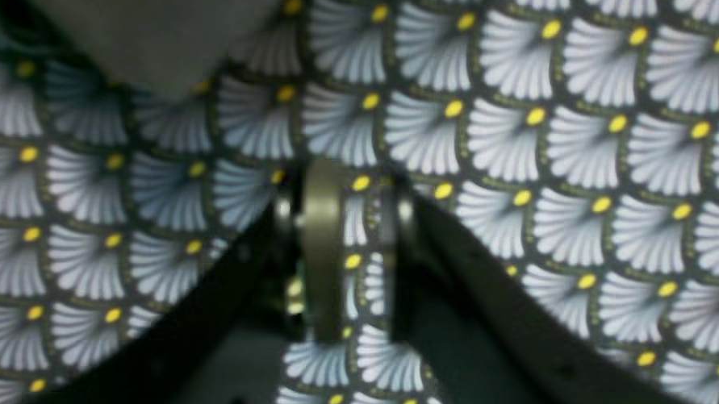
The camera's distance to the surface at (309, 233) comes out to 9.1 centimeters.
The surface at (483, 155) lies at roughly 14.9 centimeters from the camera.
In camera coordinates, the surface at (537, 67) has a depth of 14.4 centimeters.
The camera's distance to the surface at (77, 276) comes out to 15.5 centimeters.
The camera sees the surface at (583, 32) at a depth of 14.2 centimeters.
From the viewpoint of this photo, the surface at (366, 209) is 15.2 centimeters away.
